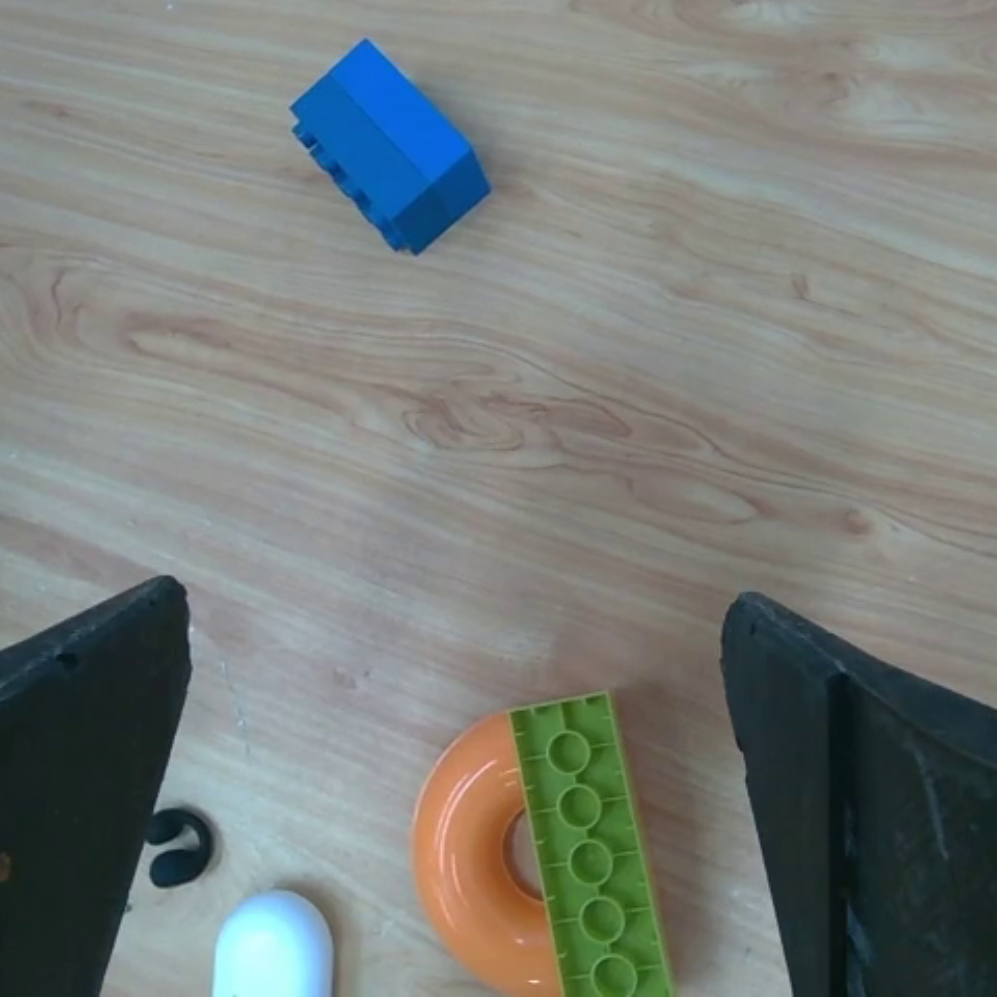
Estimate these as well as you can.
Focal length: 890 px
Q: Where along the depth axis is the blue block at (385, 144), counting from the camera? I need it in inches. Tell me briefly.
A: In camera coordinates, the blue block at (385, 144) has a depth of 12.4 in.
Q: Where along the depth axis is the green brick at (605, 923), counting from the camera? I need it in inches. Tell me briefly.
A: In camera coordinates, the green brick at (605, 923) has a depth of 10.2 in.
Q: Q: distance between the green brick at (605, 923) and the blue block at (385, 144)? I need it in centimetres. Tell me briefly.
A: The green brick at (605, 923) and the blue block at (385, 144) are 26.5 cm apart.
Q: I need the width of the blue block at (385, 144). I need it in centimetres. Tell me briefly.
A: The real width of the blue block at (385, 144) is roughly 4.2 cm.
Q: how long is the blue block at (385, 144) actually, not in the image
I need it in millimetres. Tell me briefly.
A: At its longest, the blue block at (385, 144) measures roughly 68 mm.
